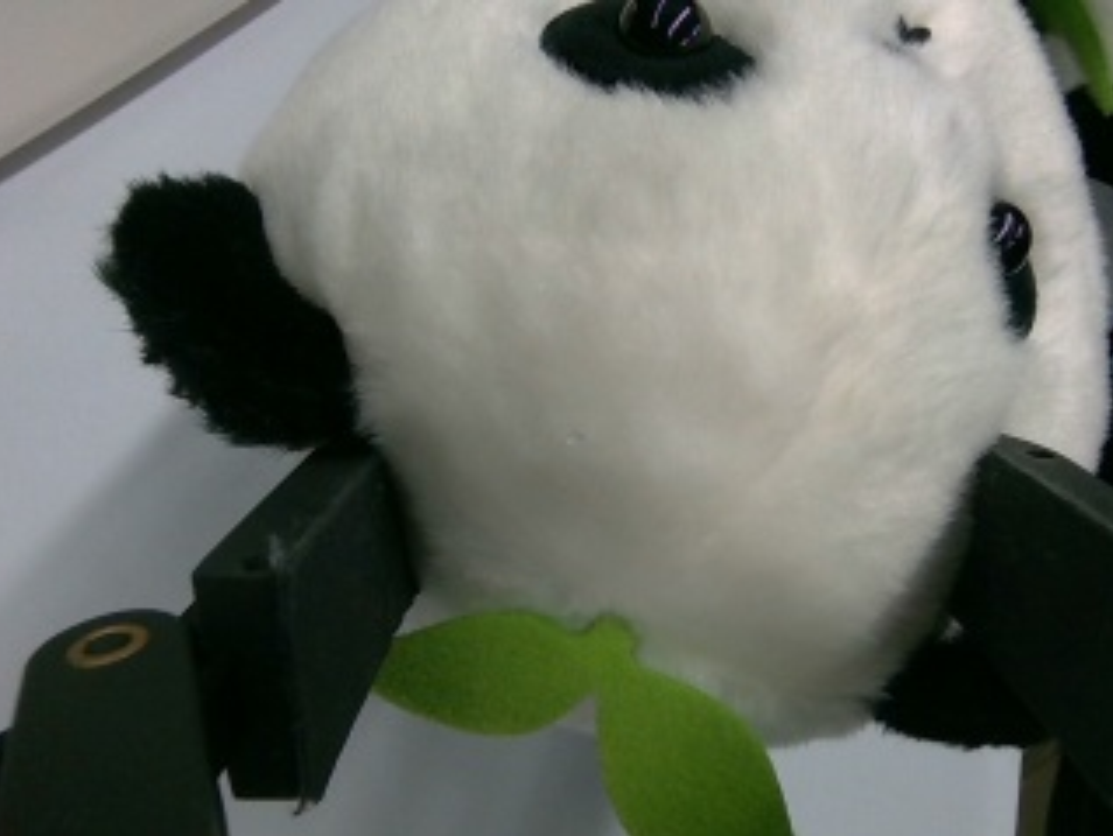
How wide is the black ear near (246, 344) where the fingers would close on it?
Answer: roughly 1.5cm
Estimate the actual length of the black ear near (246, 344).
Answer: Approximately 3.1cm.
